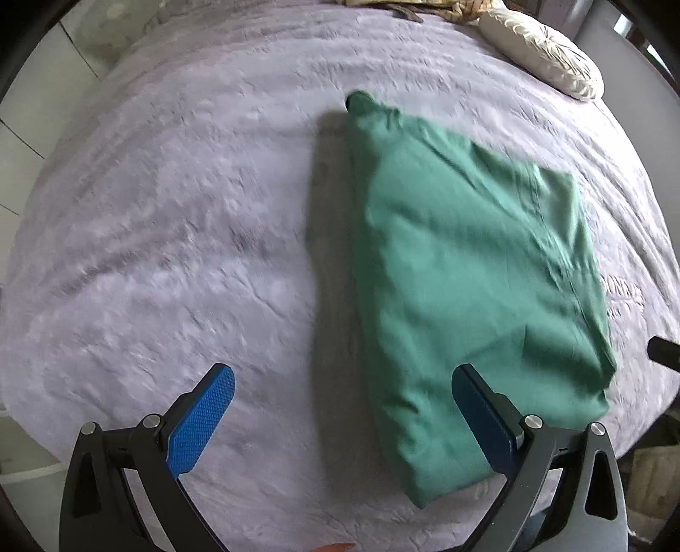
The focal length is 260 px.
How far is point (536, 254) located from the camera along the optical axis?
0.573ft

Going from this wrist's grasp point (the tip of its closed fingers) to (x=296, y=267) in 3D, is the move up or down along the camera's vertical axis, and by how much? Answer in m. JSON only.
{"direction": "up", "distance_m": 0.053}

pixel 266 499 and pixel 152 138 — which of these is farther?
pixel 152 138

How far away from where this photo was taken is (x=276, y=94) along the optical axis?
0.900 ft

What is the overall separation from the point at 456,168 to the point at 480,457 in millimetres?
229

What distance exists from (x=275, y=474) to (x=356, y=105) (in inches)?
14.00

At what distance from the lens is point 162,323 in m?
0.202

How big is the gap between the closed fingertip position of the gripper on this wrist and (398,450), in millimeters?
76

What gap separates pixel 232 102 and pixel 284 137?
0.377 ft

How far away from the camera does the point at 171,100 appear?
10.48 inches

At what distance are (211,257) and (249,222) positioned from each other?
0.162 feet

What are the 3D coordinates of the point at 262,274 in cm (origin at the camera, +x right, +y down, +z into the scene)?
(-7.0, -1.3, 22.1)

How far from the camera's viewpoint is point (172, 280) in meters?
0.217

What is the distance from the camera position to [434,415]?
149 mm

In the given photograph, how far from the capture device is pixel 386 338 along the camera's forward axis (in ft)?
0.530

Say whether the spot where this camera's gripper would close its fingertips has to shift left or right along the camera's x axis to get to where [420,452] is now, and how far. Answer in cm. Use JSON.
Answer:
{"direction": "right", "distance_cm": 4.9}

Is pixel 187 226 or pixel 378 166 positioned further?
pixel 187 226

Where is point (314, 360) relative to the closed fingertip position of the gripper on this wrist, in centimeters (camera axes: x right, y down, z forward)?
(-2.2, 2.1, 7.1)

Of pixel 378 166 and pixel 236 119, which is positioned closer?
pixel 378 166

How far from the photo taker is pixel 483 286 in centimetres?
17.2

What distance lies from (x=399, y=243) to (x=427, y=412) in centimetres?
11.4

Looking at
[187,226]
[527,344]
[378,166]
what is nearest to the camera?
[527,344]

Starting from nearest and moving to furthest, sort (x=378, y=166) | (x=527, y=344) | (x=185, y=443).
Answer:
(x=185, y=443)
(x=527, y=344)
(x=378, y=166)

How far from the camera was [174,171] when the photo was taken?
0.240m

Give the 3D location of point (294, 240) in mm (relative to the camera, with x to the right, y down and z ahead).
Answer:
(-43, -44, 232)

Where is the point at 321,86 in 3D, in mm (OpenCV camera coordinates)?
(-29, -273, 278)

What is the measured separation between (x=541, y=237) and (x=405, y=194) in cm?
12.7
